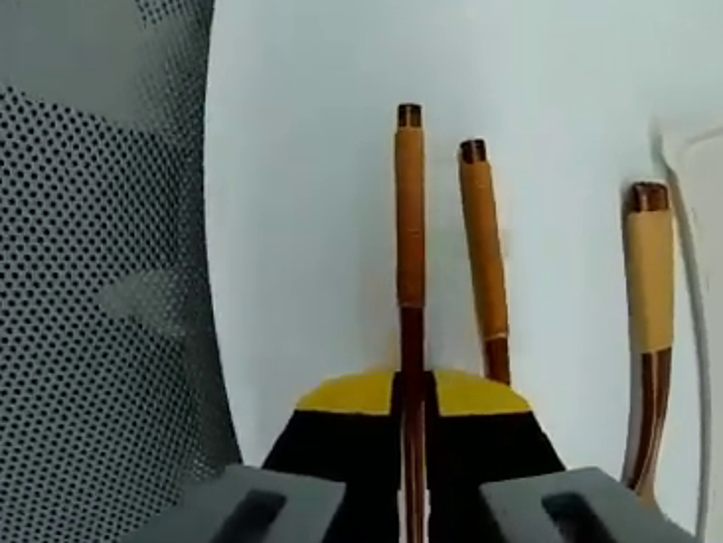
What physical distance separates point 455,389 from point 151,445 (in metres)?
0.139

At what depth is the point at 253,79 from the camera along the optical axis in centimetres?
13.5

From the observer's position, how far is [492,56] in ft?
0.391

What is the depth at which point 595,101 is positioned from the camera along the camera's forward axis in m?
0.114

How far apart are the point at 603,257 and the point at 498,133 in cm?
5.3

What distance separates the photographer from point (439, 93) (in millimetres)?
123

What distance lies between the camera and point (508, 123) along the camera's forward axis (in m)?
0.120

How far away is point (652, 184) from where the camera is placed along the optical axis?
10.9 cm

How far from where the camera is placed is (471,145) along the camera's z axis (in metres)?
0.119

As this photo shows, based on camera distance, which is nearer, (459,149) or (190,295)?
(459,149)

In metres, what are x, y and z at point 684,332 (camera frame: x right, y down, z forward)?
(0.108, 0.028, 0.112)

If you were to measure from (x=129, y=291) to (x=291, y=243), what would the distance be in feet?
0.242

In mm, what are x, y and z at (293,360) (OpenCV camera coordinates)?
(-23, 30, 138)

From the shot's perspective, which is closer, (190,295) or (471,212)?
(471,212)

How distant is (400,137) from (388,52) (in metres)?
0.032

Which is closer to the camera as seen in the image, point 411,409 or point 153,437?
point 411,409

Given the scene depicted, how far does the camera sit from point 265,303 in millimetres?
138

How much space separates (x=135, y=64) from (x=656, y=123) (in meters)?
0.199

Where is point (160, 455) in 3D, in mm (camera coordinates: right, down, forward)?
(-90, 87, 161)

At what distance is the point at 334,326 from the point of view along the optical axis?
134 millimetres

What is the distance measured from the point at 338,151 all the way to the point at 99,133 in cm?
9.4
